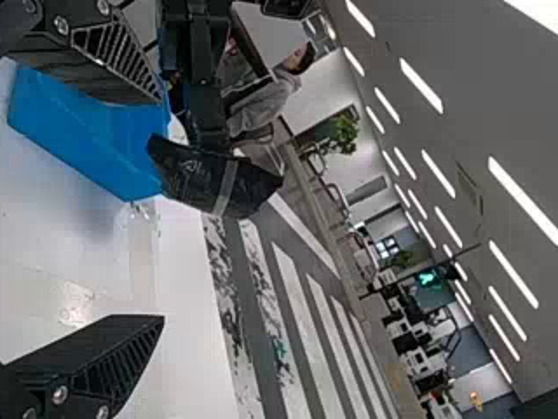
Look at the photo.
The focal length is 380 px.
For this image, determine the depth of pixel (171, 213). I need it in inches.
Approximately 26.9 inches
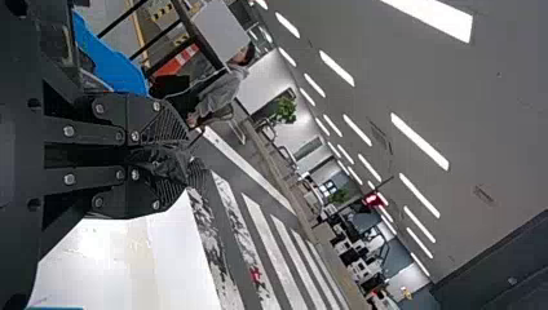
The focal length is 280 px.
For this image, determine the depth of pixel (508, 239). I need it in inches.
Approximately 52.6 inches
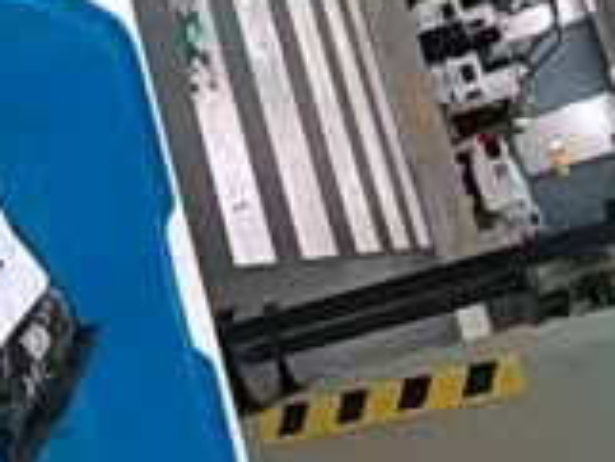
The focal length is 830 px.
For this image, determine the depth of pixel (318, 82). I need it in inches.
Approximately 178.0 inches
